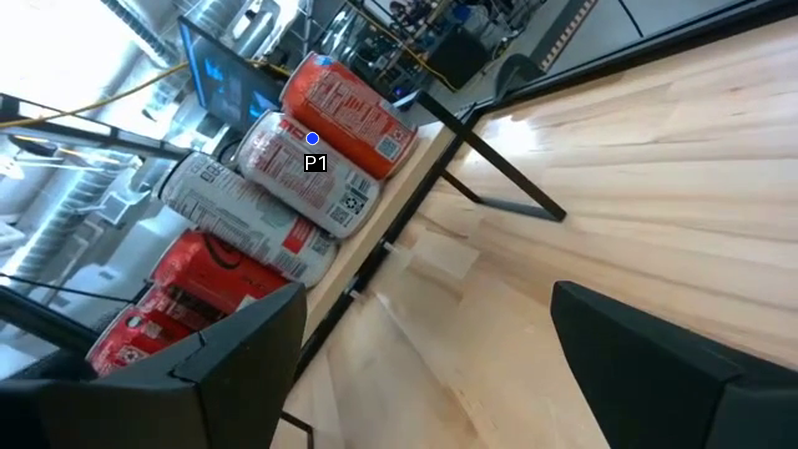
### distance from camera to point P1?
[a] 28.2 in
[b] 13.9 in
[b] 13.9 in

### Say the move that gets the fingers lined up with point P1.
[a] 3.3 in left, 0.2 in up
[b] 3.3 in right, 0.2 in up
[a] 3.3 in left, 0.2 in up

